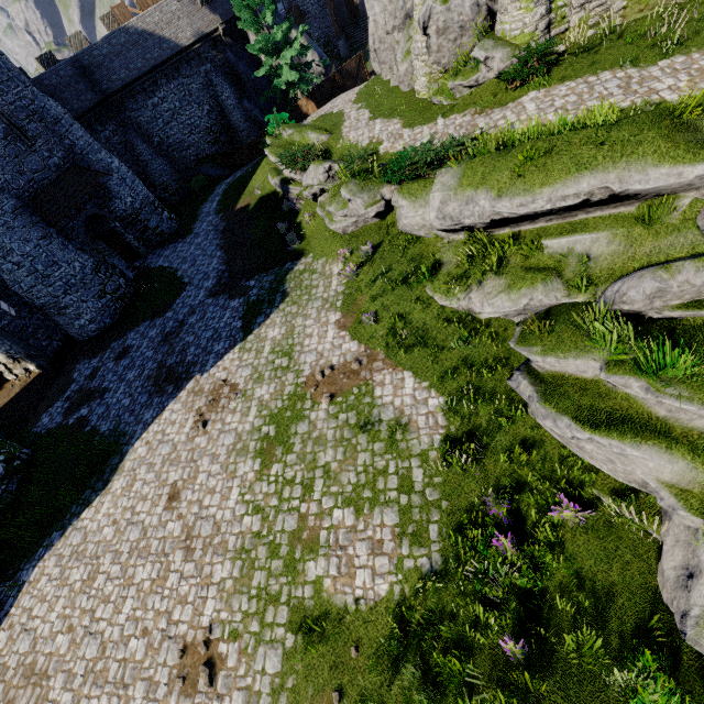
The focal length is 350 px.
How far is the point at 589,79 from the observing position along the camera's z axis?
37.2 ft

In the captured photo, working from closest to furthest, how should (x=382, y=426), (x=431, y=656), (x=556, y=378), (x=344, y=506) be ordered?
(x=431, y=656), (x=556, y=378), (x=344, y=506), (x=382, y=426)

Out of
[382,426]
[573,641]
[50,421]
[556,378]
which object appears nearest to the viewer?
[573,641]

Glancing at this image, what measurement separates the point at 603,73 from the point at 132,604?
21236mm

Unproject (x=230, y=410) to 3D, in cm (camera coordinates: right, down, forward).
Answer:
(-439, 212, 1270)

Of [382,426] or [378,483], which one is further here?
[382,426]

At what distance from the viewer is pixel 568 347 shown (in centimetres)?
757

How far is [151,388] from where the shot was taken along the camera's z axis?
15.7 m

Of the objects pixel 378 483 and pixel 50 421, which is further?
pixel 50 421

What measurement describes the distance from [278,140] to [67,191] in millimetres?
12802

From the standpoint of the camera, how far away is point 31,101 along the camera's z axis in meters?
20.4

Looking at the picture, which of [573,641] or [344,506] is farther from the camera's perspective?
[344,506]

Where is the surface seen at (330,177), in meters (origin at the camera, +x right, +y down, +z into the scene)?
(-1.04, -8.47, 17.09)

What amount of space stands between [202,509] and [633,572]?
10.5 metres

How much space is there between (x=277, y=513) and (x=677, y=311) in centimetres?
1012

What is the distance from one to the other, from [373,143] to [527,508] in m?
16.5

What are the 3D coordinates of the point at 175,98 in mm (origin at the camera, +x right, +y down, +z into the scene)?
(-14208, -20405, 28328)

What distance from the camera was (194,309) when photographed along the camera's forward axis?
18609mm

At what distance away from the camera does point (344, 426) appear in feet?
34.6

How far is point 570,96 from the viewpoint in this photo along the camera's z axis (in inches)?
440

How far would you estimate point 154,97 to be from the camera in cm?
2773

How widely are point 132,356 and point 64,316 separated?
6.80 meters

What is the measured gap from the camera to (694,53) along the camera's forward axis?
398 inches
